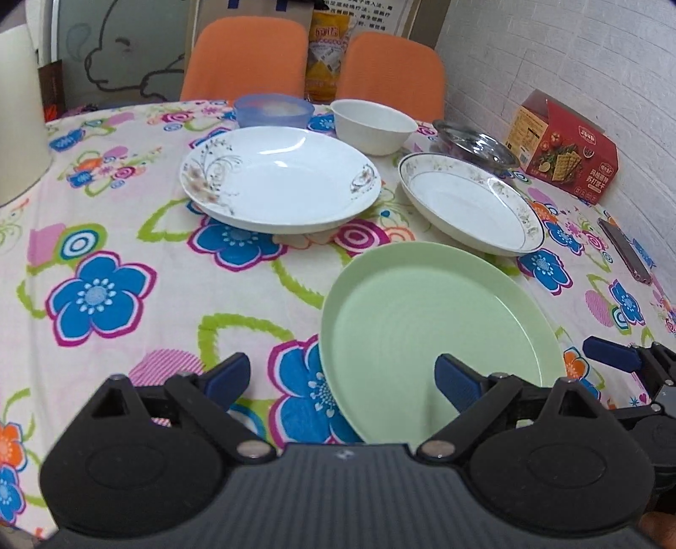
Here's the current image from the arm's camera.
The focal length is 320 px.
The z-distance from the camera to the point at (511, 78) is 73.8 cm.
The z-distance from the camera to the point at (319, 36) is 95.3 cm.
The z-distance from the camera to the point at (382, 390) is 17.0 cm.
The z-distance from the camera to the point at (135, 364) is 14.4 cm.
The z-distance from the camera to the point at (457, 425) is 6.9 cm.
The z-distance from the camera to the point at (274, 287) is 20.4 cm.
